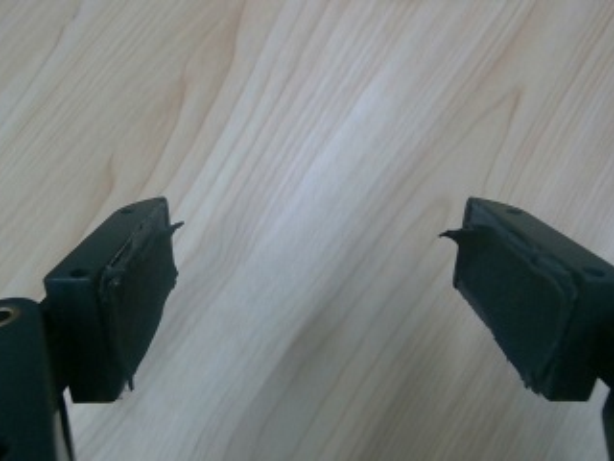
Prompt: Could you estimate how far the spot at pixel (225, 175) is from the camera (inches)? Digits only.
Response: 6.5

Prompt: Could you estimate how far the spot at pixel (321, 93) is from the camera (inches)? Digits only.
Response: 6.7

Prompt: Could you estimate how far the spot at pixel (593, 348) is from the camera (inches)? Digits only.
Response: 2.9

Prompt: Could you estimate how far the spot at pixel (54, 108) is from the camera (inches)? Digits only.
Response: 8.0

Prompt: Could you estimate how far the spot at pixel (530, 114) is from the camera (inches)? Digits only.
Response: 5.7

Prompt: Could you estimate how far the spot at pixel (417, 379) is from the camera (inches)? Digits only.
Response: 5.0

